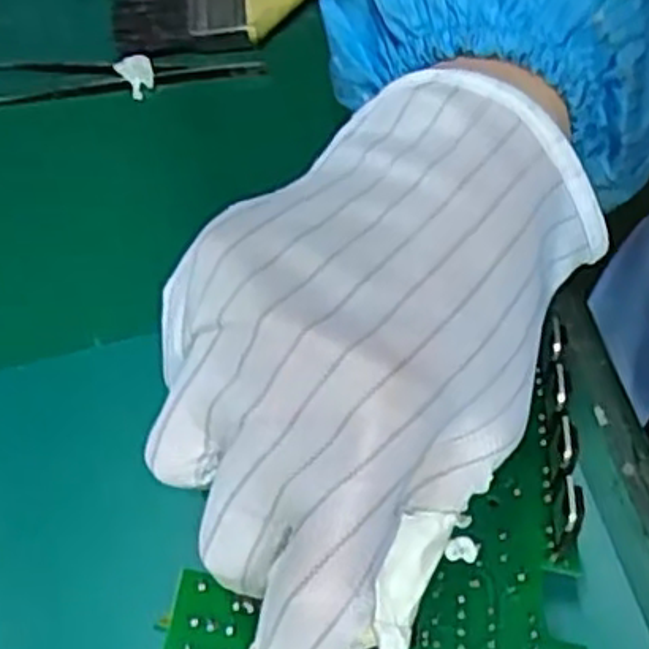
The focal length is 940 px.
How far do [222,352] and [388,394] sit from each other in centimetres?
4.2

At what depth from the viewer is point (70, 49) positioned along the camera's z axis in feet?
1.414

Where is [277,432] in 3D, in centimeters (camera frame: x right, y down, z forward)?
(-1.0, 2.4, 21.1)

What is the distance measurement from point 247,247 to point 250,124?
9.03 inches

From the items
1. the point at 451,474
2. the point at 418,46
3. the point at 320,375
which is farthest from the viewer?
the point at 418,46

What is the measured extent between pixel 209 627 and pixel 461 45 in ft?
0.562

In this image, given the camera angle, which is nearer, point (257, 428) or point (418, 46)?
point (257, 428)

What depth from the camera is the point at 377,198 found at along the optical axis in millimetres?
236

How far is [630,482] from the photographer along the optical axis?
0.330 meters

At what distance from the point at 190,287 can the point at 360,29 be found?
0.109 metres

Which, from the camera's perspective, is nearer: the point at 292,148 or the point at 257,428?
the point at 257,428

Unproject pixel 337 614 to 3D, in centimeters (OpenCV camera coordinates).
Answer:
(0.3, 6.0, 19.7)

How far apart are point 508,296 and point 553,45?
0.250ft

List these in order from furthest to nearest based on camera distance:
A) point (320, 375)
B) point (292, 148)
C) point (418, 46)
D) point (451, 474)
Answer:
point (292, 148), point (418, 46), point (451, 474), point (320, 375)

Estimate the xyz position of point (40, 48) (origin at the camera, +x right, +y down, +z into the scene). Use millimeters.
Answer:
(-127, -125, 433)

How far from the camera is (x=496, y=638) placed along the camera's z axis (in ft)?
0.866

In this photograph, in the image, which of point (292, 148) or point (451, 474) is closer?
point (451, 474)

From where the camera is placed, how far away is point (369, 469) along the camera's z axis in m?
0.201

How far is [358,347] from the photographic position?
8.24 inches

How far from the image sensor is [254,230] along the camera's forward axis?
232mm

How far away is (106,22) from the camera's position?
43.5 centimetres

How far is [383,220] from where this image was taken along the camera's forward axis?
231mm

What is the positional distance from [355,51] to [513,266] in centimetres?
10.0
